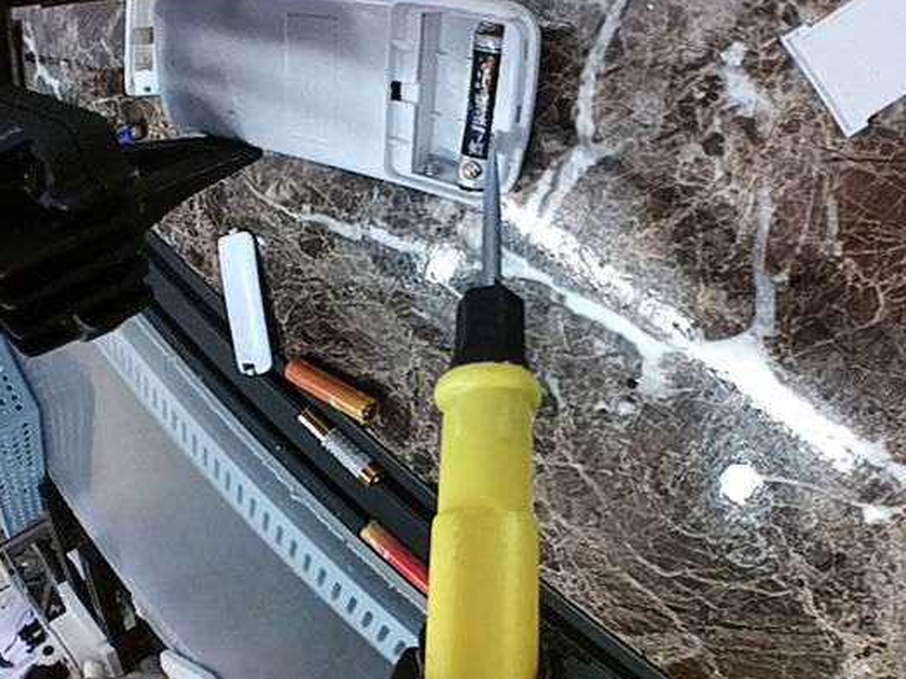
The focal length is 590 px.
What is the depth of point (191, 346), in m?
0.288
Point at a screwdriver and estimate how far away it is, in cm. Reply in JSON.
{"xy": [484, 552], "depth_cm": 8.2}
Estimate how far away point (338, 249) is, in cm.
20.4
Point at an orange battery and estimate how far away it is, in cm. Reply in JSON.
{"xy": [315, 380], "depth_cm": 22.3}
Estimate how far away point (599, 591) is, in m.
0.195
